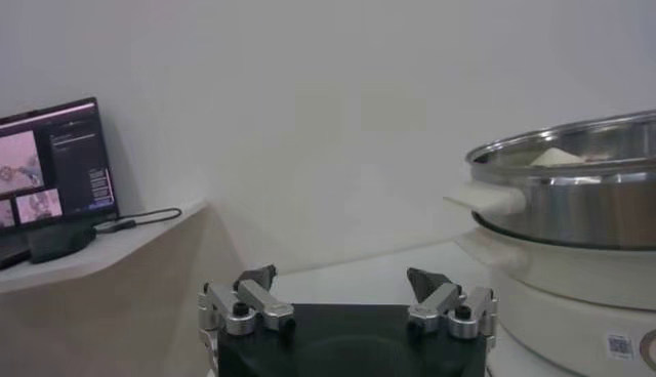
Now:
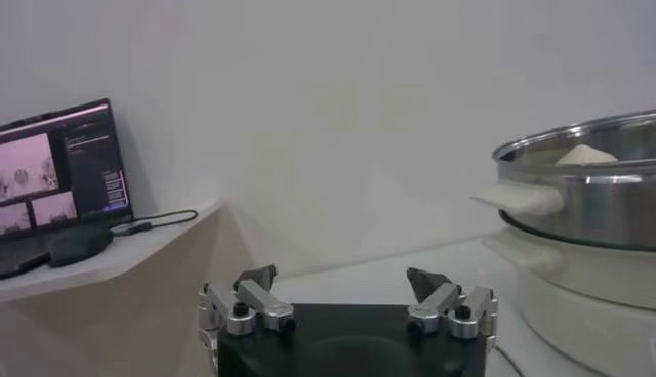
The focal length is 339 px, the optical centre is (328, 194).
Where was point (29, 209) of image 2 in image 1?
[13, 206]
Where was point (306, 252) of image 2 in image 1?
[291, 251]
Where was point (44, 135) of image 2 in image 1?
[30, 133]
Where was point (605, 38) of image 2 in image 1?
[581, 45]
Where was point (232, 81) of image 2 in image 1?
[218, 81]
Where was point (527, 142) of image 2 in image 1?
[500, 146]
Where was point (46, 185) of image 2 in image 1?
[31, 183]
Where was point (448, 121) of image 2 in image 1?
[431, 124]
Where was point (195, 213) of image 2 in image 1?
[179, 211]
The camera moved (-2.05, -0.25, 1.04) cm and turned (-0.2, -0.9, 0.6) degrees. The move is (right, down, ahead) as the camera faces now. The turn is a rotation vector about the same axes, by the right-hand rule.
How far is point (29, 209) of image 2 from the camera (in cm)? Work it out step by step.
Same point in image 1: (13, 206)
Lens distortion: small
With the camera's turn undone = (13, 206) rotated by (0.2, 0.9, -0.6) degrees = (23, 208)
Shift in x = 23 − 29 = -6 px, too small to triangulate
Depth by eye ≈ 71.4 cm
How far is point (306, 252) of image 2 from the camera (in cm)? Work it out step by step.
Same point in image 1: (291, 251)
Lens distortion: small
With the camera's turn undone = (291, 251) rotated by (0.2, 0.9, -0.6) degrees = (297, 250)
Shift in x = 297 − 306 = -9 px, too small to triangulate
Depth by eye ≈ 73.5 cm
